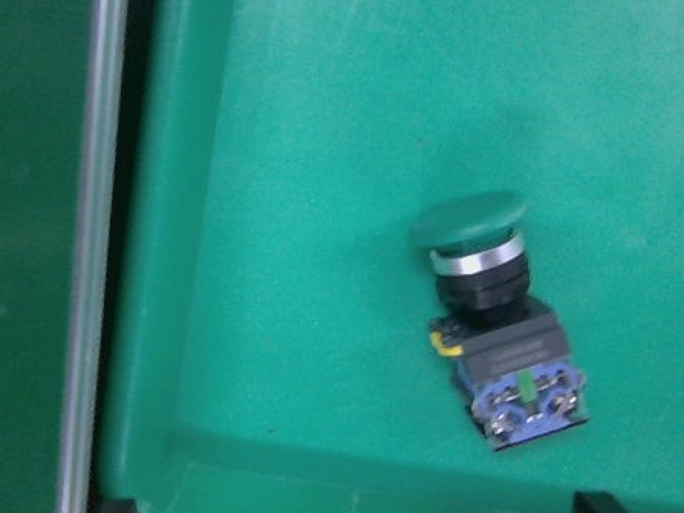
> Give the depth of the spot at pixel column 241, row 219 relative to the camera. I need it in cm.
24.3 centimetres.
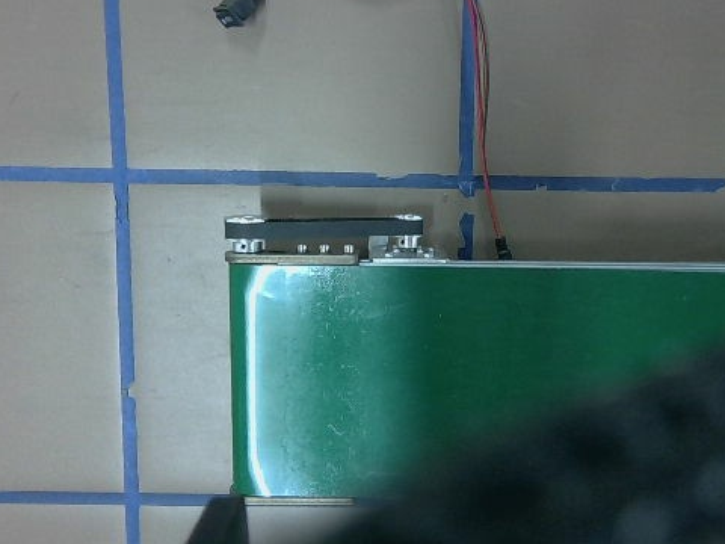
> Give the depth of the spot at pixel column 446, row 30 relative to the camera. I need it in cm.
46.9 centimetres.
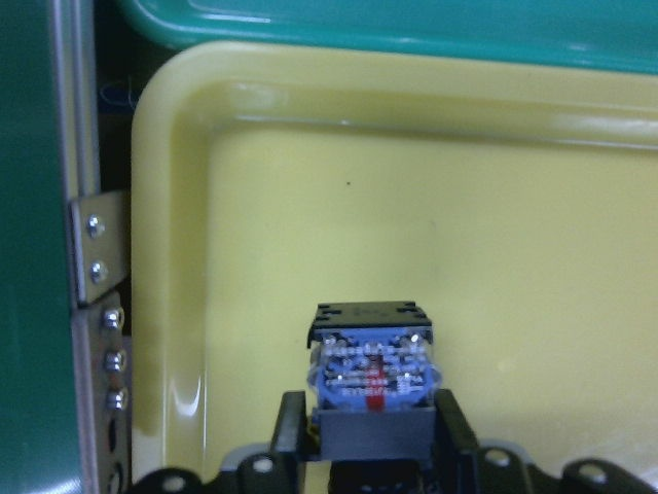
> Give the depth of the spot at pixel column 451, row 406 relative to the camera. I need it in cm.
14.4 centimetres.
